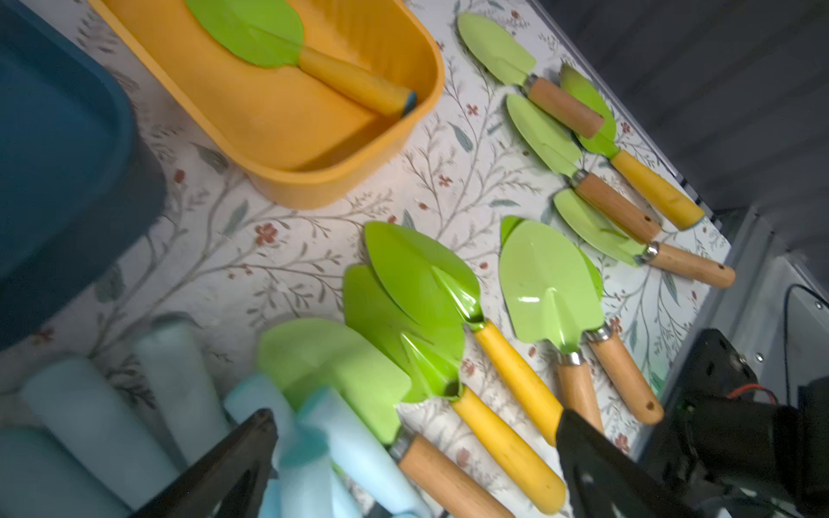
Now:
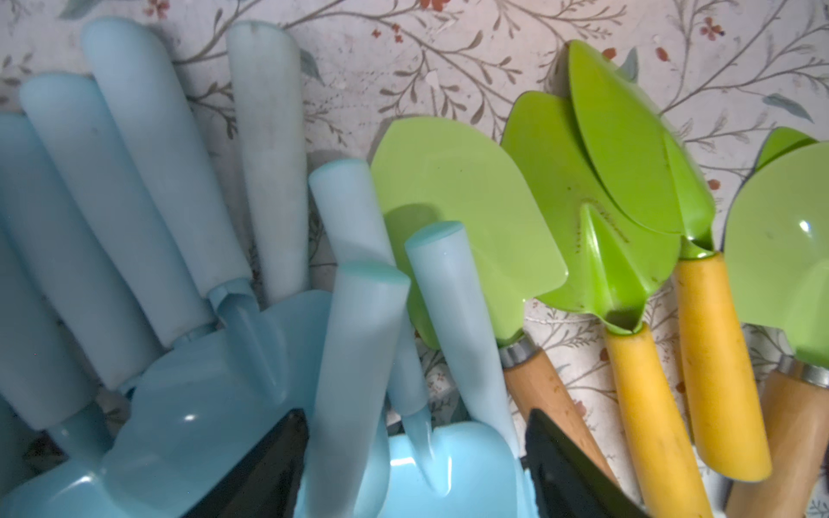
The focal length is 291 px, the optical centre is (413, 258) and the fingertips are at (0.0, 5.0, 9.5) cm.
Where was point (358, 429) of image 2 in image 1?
out of view
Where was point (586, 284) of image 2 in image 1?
[422, 379]
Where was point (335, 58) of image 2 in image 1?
[205, 306]
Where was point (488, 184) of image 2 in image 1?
[340, 347]
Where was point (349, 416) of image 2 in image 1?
out of view
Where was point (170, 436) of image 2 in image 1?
out of view
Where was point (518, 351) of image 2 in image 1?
[401, 445]
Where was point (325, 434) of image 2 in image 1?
out of view
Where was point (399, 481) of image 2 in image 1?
out of view
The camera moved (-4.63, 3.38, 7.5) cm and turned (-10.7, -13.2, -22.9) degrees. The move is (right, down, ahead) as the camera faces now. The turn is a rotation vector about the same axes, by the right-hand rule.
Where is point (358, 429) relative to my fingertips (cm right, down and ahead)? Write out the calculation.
In image 1: out of view, so can't triangulate
Depth by eye ≈ 8.5 cm
Right of the camera ≈ -1.6 cm
Down from the camera ≈ 4.7 cm
Offset = (right, down, depth) - fingertips = (-1.6, 4.7, 8.5) - (0.0, 5.0, 9.5) = (-1.6, -0.3, -1.0) cm
Between the fingers? yes
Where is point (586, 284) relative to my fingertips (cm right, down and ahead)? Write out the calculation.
In image 1: (422, 379)
Lens distortion: small
Corrected for the turn = (422, 379) rotated by (10.7, 13.2, 22.9) degrees = (451, 329)
Disparity in x = 451 - 586 = -135 px
Pixels from centre = 451 - 413 = 38 px
Depth = (focal length * move right - pixels from centre * move ahead) / disparity = (291 * (-4.63) - 38 * 7.5) / (-135) = (-1347.33 - 285) / (-135) = -1632.33 / (-135) = 12.1 cm
Right of the camera = (x - centre x) * depth / focal length = (586 - 413) * 12.1 / 291 = 7.2 cm
Down from the camera = (y - centre y) * depth / focal length = (284 - 258) * 12.1 / 291 = 1.1 cm
Offset = (right, down, depth) - fingertips = (7.2, 1.1, 12.1) - (0.0, 5.0, 9.5) = (7.2, -3.9, 2.6) cm
Between the fingers? no
